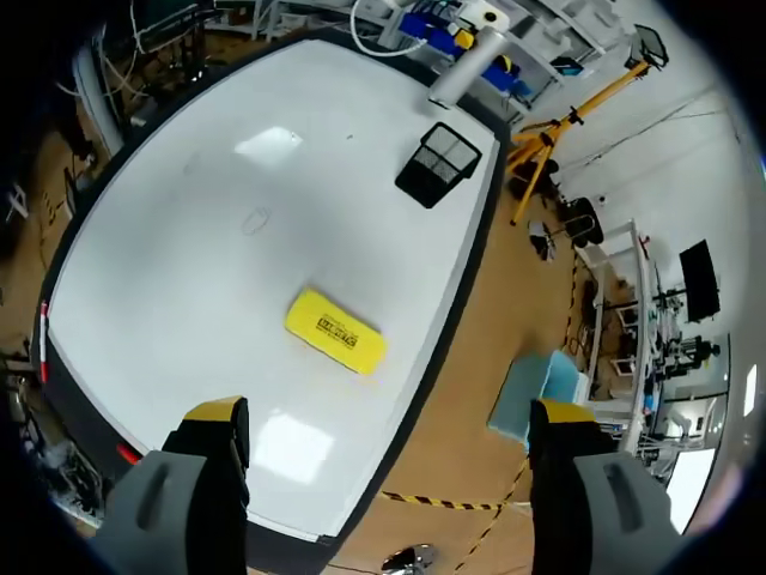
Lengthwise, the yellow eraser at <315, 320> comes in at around 11.0 centimetres.
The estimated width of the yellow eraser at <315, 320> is 4.8 centimetres.
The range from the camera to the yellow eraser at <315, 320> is 25.3 centimetres.
